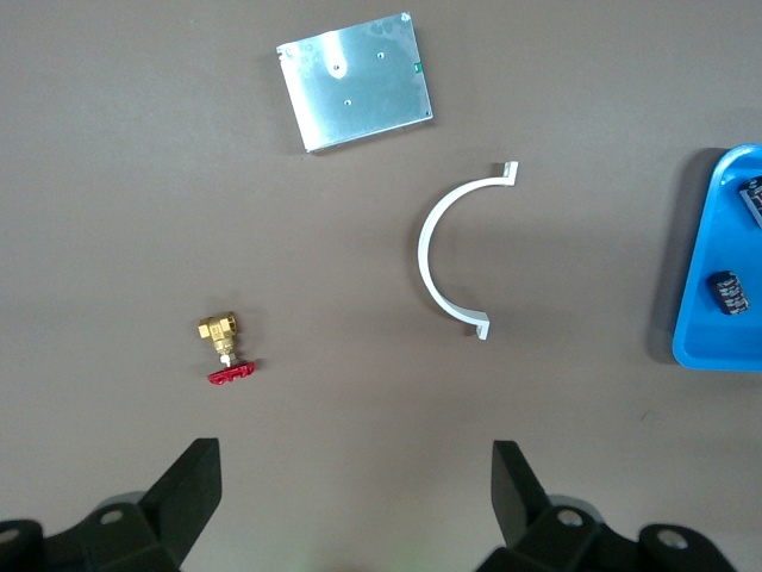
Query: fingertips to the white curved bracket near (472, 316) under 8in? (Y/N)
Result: N
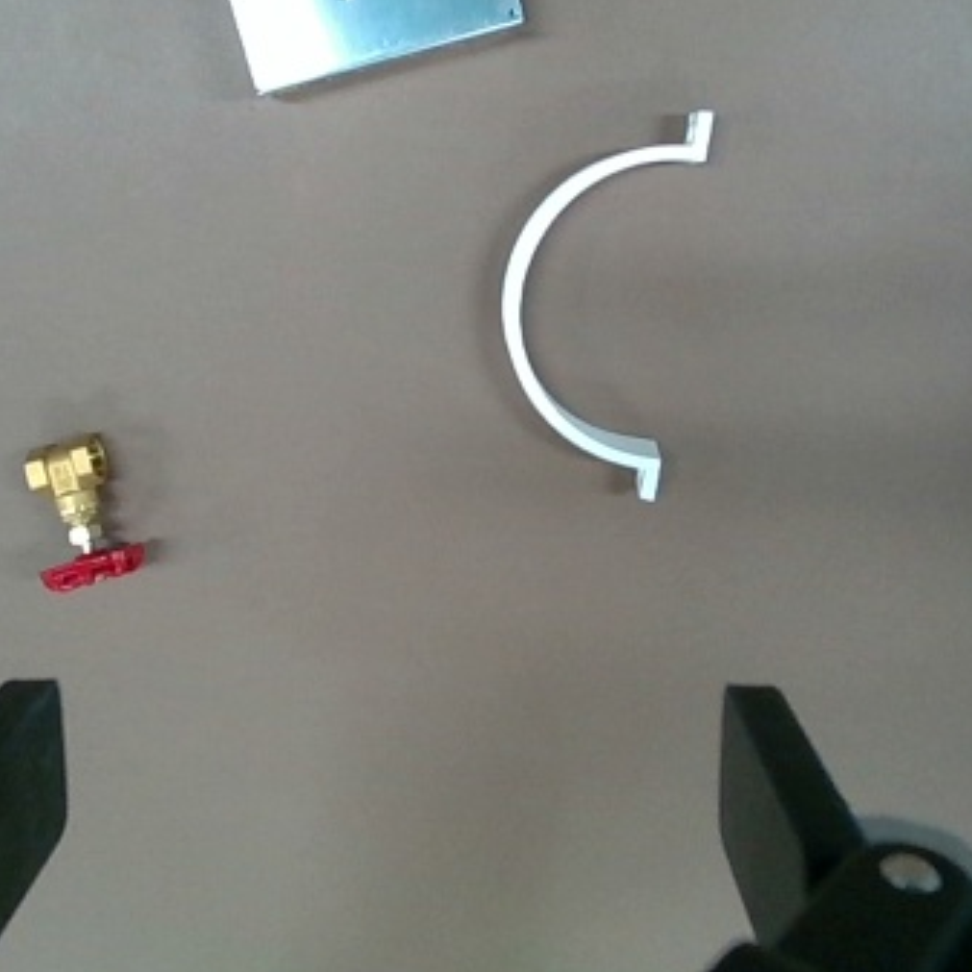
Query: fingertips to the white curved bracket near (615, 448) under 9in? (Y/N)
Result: N
